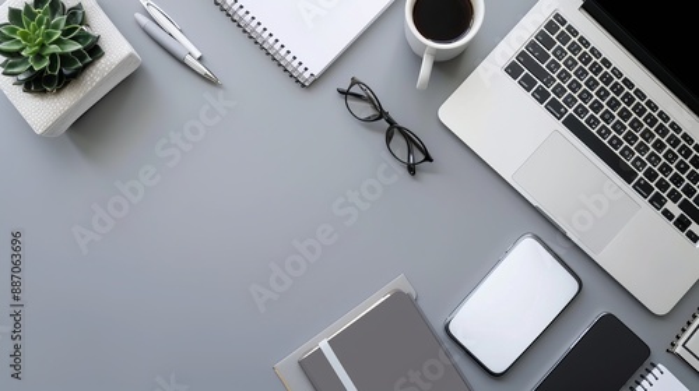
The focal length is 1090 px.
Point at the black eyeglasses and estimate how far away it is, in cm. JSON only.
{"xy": [394, 130], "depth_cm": 122.6}
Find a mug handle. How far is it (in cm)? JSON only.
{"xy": [425, 67], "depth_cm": 117.1}
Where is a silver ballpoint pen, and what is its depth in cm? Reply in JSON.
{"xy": [174, 46], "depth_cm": 121.8}
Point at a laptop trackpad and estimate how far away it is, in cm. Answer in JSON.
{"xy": [575, 193], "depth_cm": 121.1}
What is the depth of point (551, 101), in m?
1.211
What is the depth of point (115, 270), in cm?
122.4
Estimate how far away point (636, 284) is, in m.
1.212
